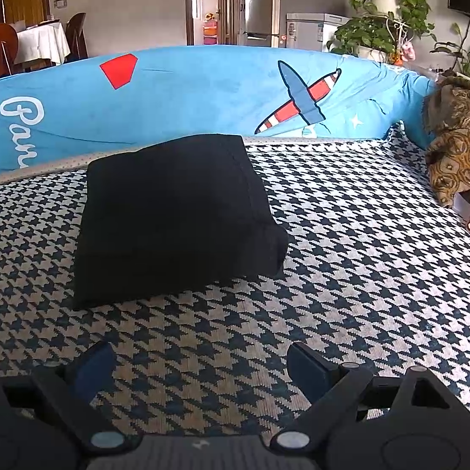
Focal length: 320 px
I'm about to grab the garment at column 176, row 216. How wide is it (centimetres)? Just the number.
19.8
